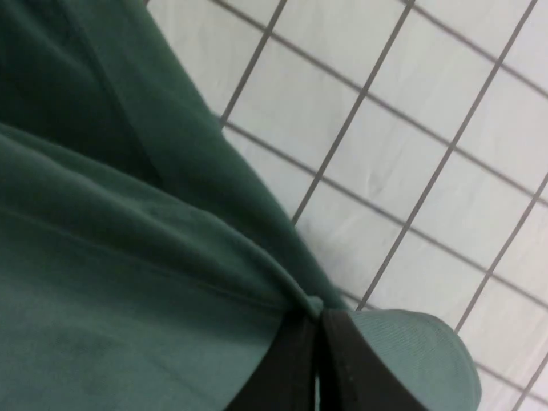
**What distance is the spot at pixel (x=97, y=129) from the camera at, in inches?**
About 8.0 in.

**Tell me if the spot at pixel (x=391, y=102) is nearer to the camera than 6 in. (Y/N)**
N

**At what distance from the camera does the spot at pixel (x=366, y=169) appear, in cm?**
22.7 cm.

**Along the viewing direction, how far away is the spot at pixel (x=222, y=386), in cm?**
Estimated at 22.6 cm.

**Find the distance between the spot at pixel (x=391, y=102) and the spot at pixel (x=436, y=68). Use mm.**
Close to 25 mm.

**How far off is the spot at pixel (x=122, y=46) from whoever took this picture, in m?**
Approximately 0.200 m.

